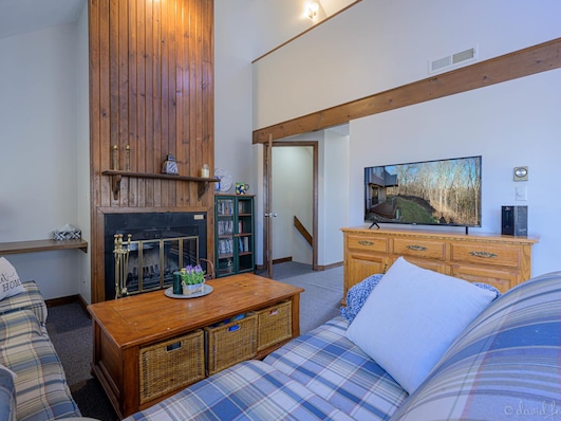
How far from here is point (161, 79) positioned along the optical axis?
10.8 ft

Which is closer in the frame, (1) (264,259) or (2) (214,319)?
(2) (214,319)

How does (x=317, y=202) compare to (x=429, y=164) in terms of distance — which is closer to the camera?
(x=429, y=164)

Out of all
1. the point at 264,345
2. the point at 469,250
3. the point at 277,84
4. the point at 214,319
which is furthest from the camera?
the point at 277,84

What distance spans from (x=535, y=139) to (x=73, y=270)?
4.73m

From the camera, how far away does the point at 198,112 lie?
11.9 feet

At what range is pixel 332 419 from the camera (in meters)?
0.88

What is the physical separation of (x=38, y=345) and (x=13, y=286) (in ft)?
2.74

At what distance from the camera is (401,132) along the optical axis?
123 inches

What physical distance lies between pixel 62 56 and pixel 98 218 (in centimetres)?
198

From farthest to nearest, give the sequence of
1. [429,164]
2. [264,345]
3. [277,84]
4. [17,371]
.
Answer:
[277,84] > [429,164] > [264,345] > [17,371]

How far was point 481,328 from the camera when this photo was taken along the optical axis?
2.48 ft

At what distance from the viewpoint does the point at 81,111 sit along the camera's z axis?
3.04 m

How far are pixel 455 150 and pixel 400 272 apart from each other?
2020 millimetres

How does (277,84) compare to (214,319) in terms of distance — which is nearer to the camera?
(214,319)

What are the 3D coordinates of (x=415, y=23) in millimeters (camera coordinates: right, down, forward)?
(1388, -1928, 3006)

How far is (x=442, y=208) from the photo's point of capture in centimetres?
276

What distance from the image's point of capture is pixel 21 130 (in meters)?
2.90

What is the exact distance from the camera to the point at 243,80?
482 centimetres

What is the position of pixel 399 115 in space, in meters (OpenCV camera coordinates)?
(1.27, -1.02, 3.13)

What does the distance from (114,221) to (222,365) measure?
2020 millimetres

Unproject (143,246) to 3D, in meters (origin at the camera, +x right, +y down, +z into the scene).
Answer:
(-1.55, 0.41, 3.15)

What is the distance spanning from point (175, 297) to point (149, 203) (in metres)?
1.69
